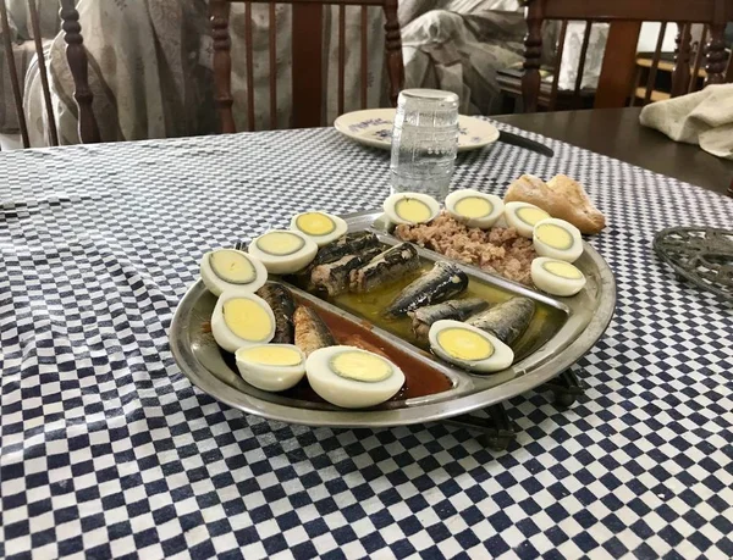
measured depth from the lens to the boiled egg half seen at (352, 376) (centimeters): 59.7
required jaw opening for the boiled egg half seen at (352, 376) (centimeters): 3.9
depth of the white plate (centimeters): 120.6
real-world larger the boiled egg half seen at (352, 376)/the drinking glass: drinking glass
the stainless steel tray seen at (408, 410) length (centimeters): 28.5
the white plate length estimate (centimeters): 21.3
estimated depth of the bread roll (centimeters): 91.4
